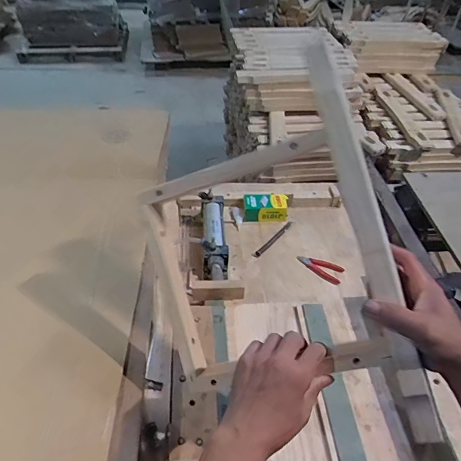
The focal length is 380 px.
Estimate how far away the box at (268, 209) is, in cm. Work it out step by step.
Opposite edges: (243, 207), (288, 206)
Real span ≈ 13.0 cm
Span in the image = √((288 − 243)² + (207 − 206)²) = 45 px
Depth = focal length × real span ÷ span in the image = 380 × 13.0 ÷ 45 = 109.8 cm
